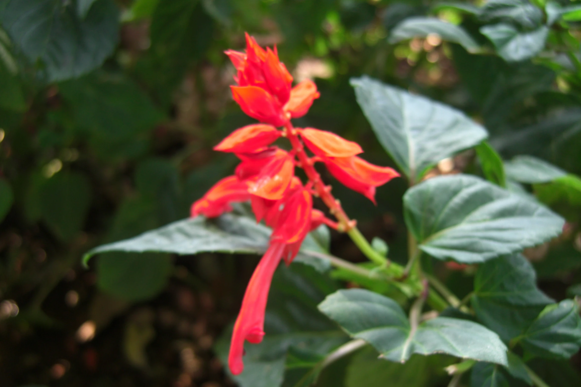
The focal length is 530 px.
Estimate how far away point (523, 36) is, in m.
0.192
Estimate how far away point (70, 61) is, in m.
0.199
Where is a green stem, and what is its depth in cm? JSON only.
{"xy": [367, 248], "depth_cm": 18.2}
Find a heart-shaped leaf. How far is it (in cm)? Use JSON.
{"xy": [406, 337], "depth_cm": 15.5}
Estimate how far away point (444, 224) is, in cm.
17.4
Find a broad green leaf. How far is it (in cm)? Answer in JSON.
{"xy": [205, 239], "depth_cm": 17.3}
